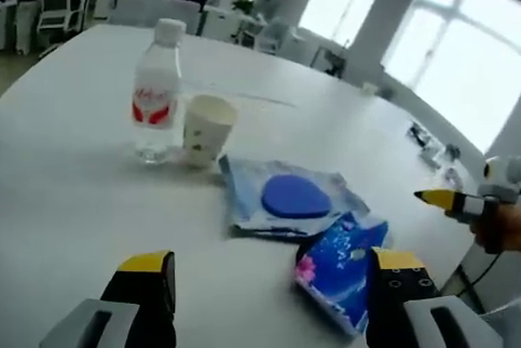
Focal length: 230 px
| the paper cup at (x=203, y=128) physical width | 6 cm |
| the paper cup at (x=203, y=128) estimated length | 10 cm |
